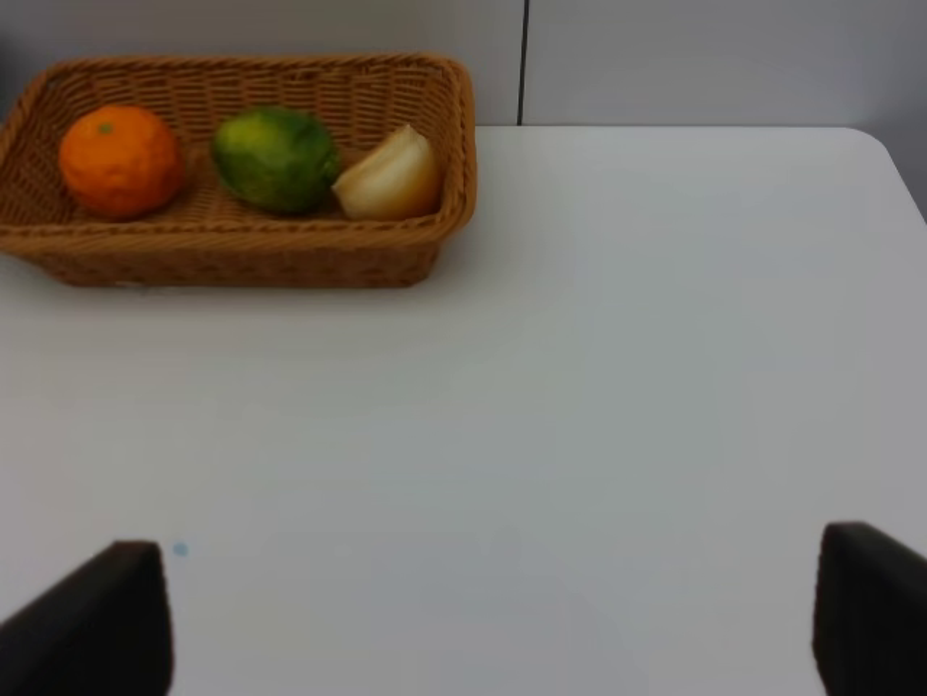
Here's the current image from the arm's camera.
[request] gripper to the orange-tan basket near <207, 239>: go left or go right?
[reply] Left.
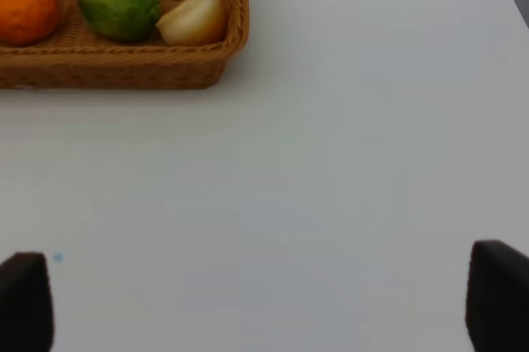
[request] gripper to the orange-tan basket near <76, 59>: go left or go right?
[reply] Left.
